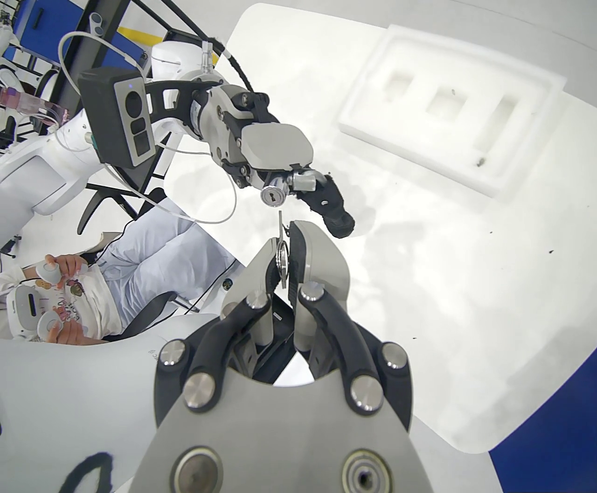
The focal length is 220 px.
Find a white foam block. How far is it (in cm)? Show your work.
Pixel: (463, 110)
Edges: (423, 165), (475, 45)
Apparent size = √((475 - 423)² + (165 - 45)²) = 131 px
Real size ≈ 21.7 cm
Depth = focal length × real size / apparent size = 220 × 21.7 / 131 = 36.4 cm
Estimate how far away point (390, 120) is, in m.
0.400
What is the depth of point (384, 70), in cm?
40.6
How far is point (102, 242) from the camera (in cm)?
91.7
